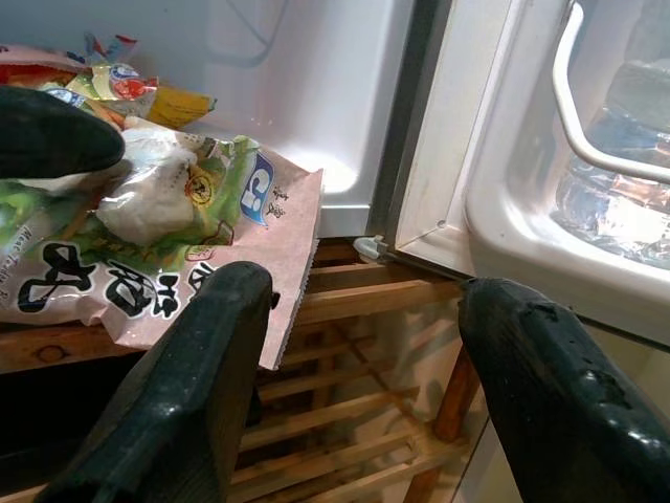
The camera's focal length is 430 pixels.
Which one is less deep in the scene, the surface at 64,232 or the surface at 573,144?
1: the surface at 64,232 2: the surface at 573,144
2: the surface at 573,144

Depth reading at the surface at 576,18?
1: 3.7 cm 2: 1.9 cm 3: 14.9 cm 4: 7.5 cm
3: 14.9 cm

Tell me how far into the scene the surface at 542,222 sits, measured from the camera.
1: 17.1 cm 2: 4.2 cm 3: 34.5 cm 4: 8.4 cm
1: 17.1 cm

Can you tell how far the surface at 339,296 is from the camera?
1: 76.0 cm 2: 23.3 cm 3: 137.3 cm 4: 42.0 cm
2: 23.3 cm

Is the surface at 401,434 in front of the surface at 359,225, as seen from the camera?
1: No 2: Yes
1: No

